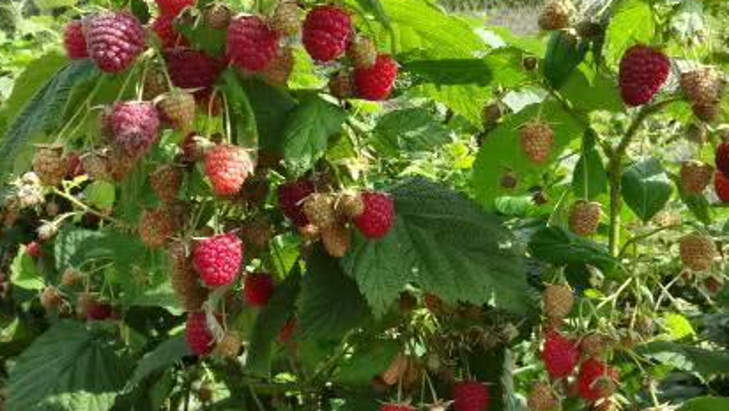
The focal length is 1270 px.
Please compare the green leaf at pixel (439, 252) and the serrated leaf at pixel (61, 385) and say which is nearer to the camera. The green leaf, by the look of it.
Compute the norm of the vector from the serrated leaf at pixel (61, 385) to the green leaf at pixel (439, 252). That's roughly 8.5 inches.
